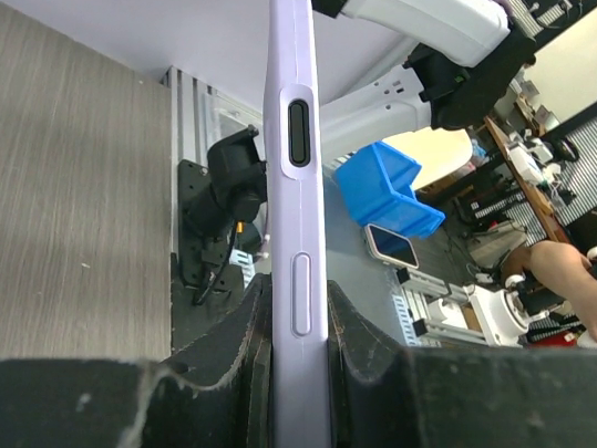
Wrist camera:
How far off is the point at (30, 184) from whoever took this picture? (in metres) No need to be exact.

Maybe 0.46 m.

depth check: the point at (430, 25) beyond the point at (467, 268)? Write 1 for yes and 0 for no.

0

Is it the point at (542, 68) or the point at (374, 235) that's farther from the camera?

The point at (542, 68) is the more distant one.

